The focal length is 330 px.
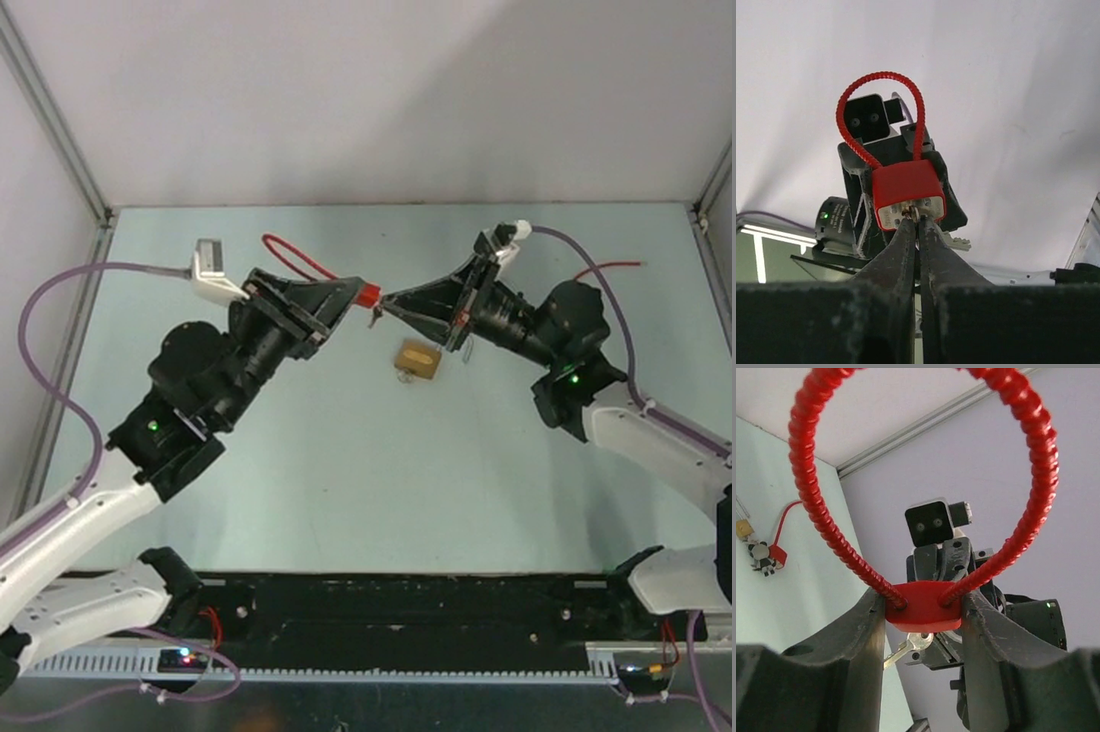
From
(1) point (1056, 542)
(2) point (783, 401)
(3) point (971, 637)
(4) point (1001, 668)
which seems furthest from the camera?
(1) point (1056, 542)

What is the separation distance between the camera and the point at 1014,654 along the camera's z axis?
71 millimetres

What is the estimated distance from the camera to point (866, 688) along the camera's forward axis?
8.7 centimetres

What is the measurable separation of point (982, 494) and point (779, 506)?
47.2 centimetres

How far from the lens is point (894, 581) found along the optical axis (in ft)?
2.91

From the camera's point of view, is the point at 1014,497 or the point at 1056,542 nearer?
the point at 1056,542

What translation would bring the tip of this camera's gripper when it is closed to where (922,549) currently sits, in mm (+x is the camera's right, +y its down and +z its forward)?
(-1, -20, 132)

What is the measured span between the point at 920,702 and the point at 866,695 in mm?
807

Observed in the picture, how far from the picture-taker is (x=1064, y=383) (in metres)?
0.77

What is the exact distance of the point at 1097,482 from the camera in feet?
2.36

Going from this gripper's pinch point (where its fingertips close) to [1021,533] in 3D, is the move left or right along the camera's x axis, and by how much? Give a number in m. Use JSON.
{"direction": "right", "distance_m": 0.023}

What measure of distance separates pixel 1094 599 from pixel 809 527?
0.64 m

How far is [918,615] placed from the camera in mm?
132

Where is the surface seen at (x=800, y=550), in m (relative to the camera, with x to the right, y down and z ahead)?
(-0.234, 0.001, 0.657)

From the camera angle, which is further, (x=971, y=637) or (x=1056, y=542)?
(x=1056, y=542)

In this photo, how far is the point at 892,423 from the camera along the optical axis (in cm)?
85.8

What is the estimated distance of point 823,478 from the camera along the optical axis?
0.85 metres

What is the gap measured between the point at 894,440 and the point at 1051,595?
1.907ft

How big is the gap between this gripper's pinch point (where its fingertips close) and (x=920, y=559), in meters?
0.12

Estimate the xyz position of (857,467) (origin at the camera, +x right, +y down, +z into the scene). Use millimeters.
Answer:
(-176, -242, 967)

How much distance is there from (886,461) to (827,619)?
0.50m

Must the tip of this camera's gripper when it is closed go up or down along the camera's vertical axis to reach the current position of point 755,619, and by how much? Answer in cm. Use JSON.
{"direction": "down", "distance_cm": 8.6}

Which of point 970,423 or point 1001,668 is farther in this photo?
point 970,423

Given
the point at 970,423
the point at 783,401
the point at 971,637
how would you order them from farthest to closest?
1. the point at 970,423
2. the point at 783,401
3. the point at 971,637

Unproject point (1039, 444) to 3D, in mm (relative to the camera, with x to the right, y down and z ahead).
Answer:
(26, -23, 69)

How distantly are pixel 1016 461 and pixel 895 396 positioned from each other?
32.9 centimetres

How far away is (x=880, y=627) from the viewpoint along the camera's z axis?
109mm
